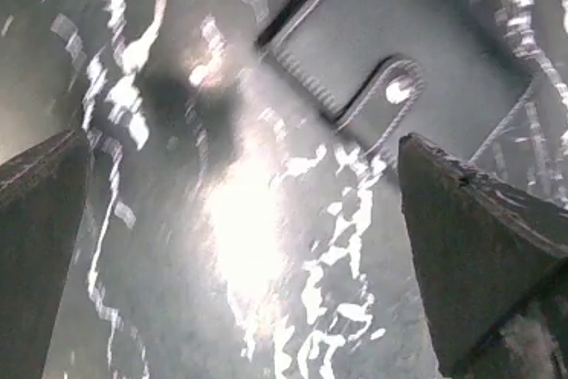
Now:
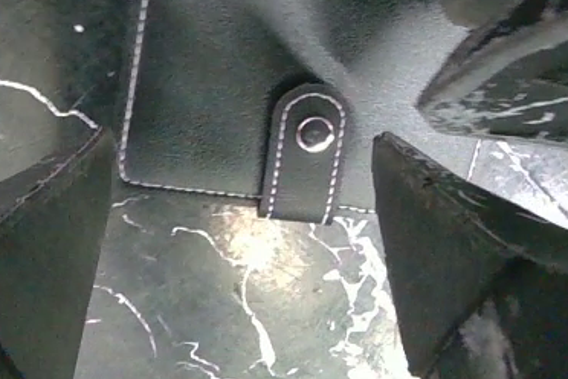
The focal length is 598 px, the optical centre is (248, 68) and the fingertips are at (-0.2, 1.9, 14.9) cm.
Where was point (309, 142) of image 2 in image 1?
[391, 94]
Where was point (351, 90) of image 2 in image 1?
[431, 74]
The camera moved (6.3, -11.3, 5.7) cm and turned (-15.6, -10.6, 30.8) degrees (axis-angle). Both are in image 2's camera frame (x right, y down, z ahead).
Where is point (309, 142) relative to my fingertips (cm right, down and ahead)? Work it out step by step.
Match in image 1: (391, 94)
Lens distortion: small
With the camera's turn undone = (391, 94) rotated by (15.6, 10.6, -30.8) degrees = (466, -186)
Parallax in y = -186 − 142 = -328 px
Pixels from centre = -186 − 68 = -254 px
Depth = (focal length × move down − pixels from centre × move ahead) ÷ parallax = (598 × (-11.3) − (-254) × 5.7) ÷ (-328) = (-6757.4 − (-1447.8)) ÷ (-328) = -5309.6 ÷ (-328) = 16.2 cm
Right of the camera = (x − centre x) × depth ÷ focal length = (309 − 248) × 16.2 ÷ 598 = 1.7 cm
Down from the camera = (y − centre y) × depth ÷ focal length = (142 − 68) × 16.2 ÷ 598 = 2.0 cm
From the fingertips = (right, down, depth) − fingertips = (1.7, 2.0, 16.2) − (-0.2, 1.9, 14.9) = (1.9, 0.1, 1.3) cm
Between the fingers? maybe
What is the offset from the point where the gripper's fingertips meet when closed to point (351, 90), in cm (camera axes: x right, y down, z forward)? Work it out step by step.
Match in image 1: (431, 74)
Lens distortion: small
With the camera's turn undone = (431, 74) rotated by (15.6, 10.6, -30.8) degrees = (498, -233)
Parallax in y = -233 − 90 = -323 px
Pixels from centre = -233 − 68 = -301 px
Depth = (focal length × move down − pixels from centre × move ahead) ÷ parallax = (598 × (-11.3) − (-301) × 5.7) ÷ (-323) = (-6757.4 − (-1715.7)) ÷ (-323) = -5041.7 ÷ (-323) = 15.6 cm
Right of the camera = (x − centre x) × depth ÷ focal length = (351 − 248) × 15.6 ÷ 598 = 2.7 cm
Down from the camera = (y − centre y) × depth ÷ focal length = (90 − 68) × 15.6 ÷ 598 = 0.6 cm
From the fingertips = (right, down, depth) − fingertips = (2.7, 0.6, 15.6) − (-0.2, 1.9, 14.9) = (2.9, -1.3, 0.7) cm
Between the fingers? maybe
